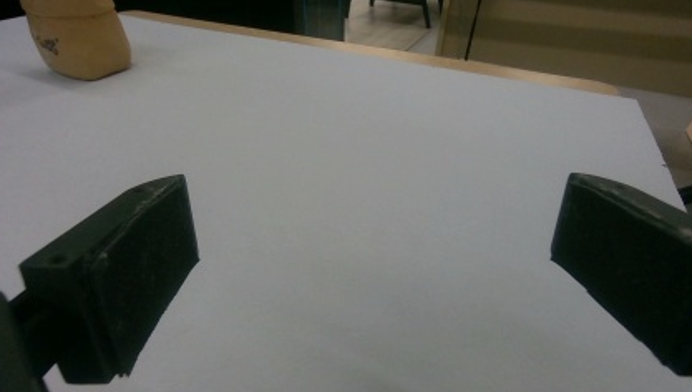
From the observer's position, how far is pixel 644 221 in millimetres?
67

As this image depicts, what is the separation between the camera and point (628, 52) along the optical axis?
1224 mm

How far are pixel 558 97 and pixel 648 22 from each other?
1214mm

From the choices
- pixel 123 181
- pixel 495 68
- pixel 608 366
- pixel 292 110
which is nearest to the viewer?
pixel 608 366

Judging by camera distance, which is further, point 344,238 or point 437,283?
point 344,238

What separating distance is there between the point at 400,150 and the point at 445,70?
0.598ft

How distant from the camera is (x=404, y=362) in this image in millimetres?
142

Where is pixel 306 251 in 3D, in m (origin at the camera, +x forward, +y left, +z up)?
(0.189, 0.021, -0.029)

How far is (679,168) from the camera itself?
143.5 centimetres

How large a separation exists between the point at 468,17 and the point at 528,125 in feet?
4.260

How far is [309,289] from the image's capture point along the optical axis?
0.170 m

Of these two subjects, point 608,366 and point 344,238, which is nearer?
point 608,366

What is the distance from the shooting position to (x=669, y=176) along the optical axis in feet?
0.799

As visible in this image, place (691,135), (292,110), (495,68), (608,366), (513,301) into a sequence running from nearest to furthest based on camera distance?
(608,366) → (513,301) → (292,110) → (495,68) → (691,135)

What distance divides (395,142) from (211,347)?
0.190m

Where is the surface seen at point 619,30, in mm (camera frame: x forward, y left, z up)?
(1201, -922, 556)

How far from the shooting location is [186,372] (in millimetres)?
139

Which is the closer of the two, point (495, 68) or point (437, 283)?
point (437, 283)

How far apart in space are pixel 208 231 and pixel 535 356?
0.552ft

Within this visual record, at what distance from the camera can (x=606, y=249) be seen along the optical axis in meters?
0.076

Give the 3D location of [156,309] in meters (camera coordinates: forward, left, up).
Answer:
(0.071, 0.038, -0.023)

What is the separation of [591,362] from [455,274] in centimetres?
6.2

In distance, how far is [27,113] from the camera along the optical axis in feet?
0.999
